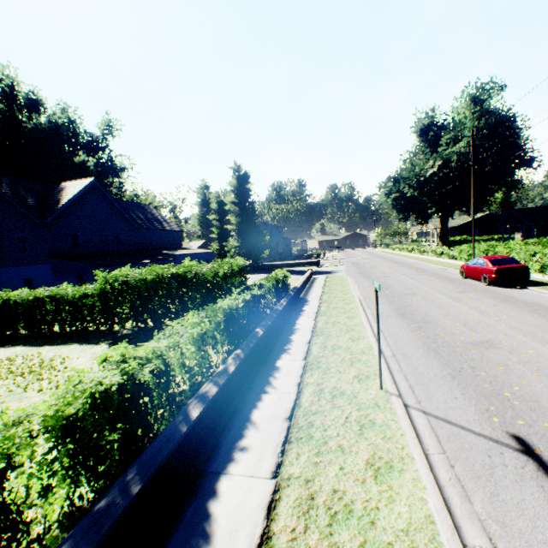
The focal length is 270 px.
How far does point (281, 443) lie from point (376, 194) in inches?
2215

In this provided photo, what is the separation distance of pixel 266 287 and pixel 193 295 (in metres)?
3.17

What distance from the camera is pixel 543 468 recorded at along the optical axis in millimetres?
3811

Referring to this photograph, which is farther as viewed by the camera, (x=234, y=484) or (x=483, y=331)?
(x=483, y=331)

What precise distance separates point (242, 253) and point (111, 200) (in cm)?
1788

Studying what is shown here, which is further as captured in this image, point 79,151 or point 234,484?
point 79,151

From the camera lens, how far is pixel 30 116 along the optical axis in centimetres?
3444

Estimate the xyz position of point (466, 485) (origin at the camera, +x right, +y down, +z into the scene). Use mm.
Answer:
(2569, 2832, 3662)

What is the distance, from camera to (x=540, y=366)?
6559 millimetres

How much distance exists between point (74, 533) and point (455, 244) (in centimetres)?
6732

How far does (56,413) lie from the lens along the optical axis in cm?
298

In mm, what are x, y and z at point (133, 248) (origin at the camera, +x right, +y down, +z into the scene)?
(-16081, -2884, 31281)

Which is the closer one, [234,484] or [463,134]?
[234,484]

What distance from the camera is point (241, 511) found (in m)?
3.45

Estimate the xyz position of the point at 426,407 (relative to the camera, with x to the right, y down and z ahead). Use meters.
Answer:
(3.01, 2.62, 5.39)

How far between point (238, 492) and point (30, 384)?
7878mm

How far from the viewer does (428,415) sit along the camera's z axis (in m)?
5.14

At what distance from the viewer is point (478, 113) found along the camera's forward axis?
36.3 metres

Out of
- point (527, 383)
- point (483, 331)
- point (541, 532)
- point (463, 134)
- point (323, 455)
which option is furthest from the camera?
point (463, 134)

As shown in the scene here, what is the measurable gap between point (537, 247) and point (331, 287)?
1381 centimetres

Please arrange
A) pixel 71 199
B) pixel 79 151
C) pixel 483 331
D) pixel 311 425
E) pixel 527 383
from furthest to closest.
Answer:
pixel 79 151
pixel 71 199
pixel 483 331
pixel 527 383
pixel 311 425

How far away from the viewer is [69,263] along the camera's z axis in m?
21.7

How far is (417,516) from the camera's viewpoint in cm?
320
